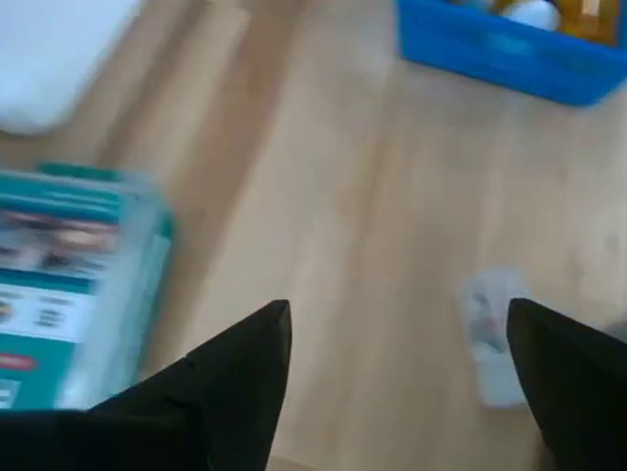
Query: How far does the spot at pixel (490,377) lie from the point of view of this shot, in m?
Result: I'd estimate 0.215 meters.
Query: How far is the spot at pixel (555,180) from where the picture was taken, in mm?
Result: The depth is 254 millimeters.
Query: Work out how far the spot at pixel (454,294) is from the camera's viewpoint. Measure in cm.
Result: Somewhere near 23.2 centimeters.
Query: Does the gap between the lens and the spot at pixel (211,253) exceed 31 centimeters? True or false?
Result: False.
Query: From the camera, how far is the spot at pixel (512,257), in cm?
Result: Close to 23.8 centimeters.
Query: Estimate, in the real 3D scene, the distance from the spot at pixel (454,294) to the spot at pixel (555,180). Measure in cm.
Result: Best guess: 9.9 centimeters.
